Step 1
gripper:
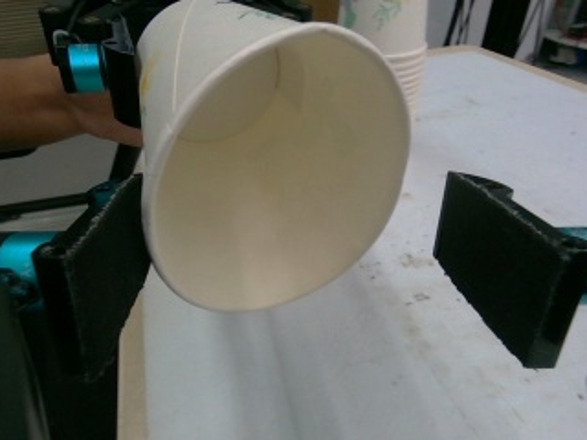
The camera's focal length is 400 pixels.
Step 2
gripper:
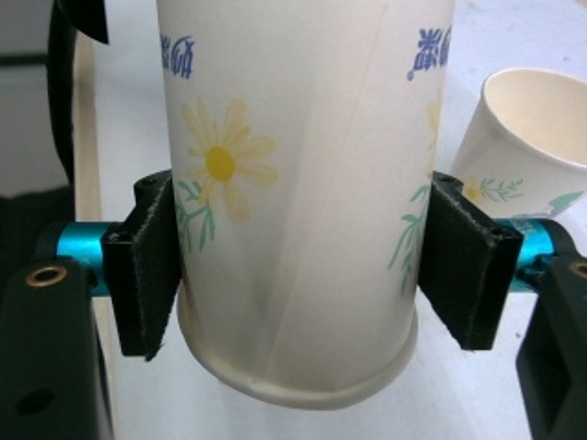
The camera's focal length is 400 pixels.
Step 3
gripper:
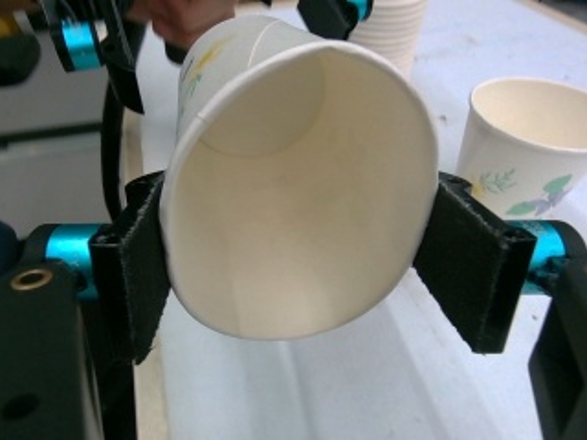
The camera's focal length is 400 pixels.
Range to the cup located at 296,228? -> 0.125 meters
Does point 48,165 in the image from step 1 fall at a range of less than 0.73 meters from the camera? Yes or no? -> no
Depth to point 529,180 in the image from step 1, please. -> 0.341 meters
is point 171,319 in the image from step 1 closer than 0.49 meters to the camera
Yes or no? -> yes
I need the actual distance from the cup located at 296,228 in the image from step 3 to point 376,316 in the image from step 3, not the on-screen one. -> 0.118 meters
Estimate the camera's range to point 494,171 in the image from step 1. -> 0.353 meters
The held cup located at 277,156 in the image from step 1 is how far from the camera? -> 0.153 meters
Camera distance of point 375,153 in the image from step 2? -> 0.074 meters
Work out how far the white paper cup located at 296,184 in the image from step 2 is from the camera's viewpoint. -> 0.073 meters
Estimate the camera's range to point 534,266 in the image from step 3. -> 0.078 meters
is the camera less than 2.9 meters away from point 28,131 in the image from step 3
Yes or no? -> yes
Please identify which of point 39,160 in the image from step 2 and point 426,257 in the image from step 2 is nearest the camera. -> point 426,257 in the image from step 2
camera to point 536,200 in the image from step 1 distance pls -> 0.318 meters
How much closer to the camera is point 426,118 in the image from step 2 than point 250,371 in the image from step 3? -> 0.121 meters
